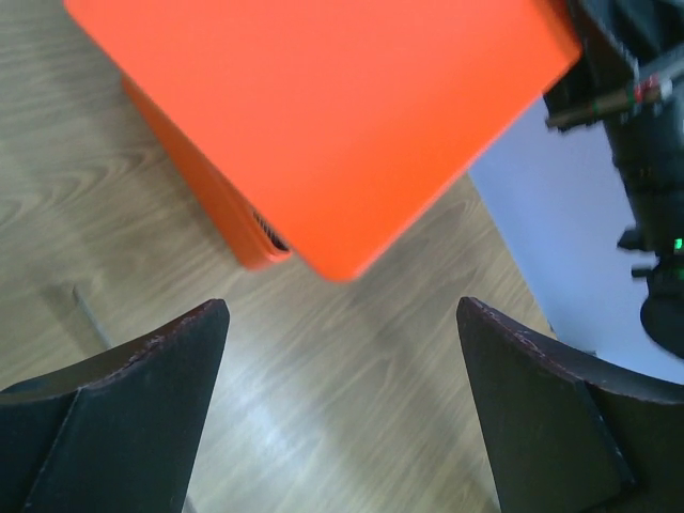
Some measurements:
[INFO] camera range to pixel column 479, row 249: 55.0 cm
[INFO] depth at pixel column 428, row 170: 21.2 cm
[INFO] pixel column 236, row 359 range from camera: 33.8 cm
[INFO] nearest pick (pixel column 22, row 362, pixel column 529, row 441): pixel column 529, row 441
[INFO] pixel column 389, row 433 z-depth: 40.7 cm
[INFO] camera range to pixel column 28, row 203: 28.1 cm
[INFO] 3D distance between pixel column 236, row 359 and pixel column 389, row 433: 17.3 cm
